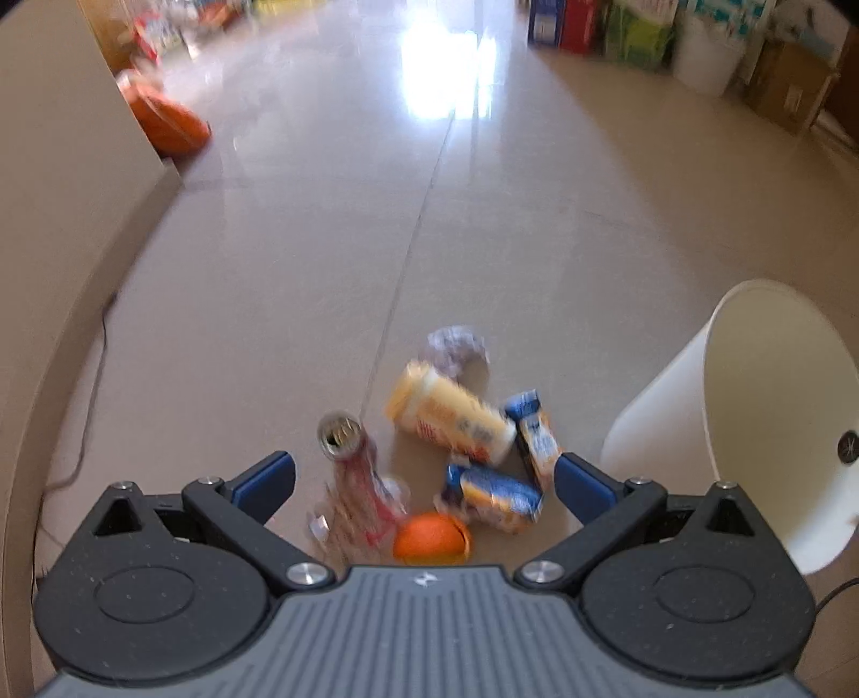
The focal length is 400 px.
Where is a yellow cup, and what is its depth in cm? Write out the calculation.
Position in the image: (447, 414)
Endpoints: (396, 384), (504, 456)
Apparent size = √((504 − 396)² + (456 − 384)²) = 130 px
Physical size ≈ 14.2 cm
Depth = focal length × physical size ÷ apparent size = 400 × 14.2 ÷ 130 = 43.7 cm
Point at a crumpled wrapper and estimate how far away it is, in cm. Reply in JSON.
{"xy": [456, 350], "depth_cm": 50.1}
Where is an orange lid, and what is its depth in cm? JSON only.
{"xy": [429, 541], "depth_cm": 37.3}
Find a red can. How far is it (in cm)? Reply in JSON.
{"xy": [347, 444], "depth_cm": 40.4}
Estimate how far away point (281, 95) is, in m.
0.83
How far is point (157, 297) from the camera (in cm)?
59.4
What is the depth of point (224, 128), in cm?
79.2
